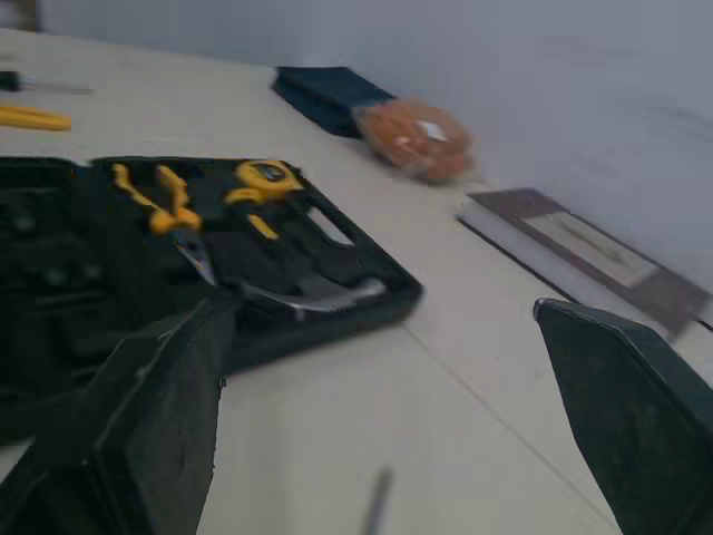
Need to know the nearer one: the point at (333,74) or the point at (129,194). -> point at (129,194)
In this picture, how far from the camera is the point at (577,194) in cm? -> 61.1
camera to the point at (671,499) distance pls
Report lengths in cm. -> 6.1
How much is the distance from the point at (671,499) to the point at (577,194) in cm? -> 62.4
